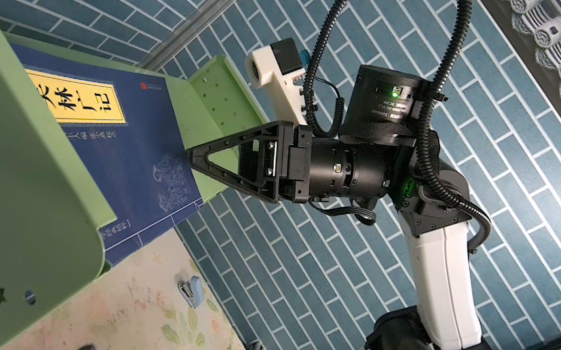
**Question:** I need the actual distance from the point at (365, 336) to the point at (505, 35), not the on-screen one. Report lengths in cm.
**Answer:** I'd say 69.3 cm.

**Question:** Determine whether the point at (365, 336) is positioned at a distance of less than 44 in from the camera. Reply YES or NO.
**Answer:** YES

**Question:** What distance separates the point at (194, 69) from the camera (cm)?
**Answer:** Roughly 82.8 cm.

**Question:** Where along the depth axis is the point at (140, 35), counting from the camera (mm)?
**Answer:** 719 mm, roughly.

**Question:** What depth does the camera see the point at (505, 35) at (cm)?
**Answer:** 71.6 cm from the camera.

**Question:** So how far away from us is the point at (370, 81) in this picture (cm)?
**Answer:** I'd estimate 30.1 cm.

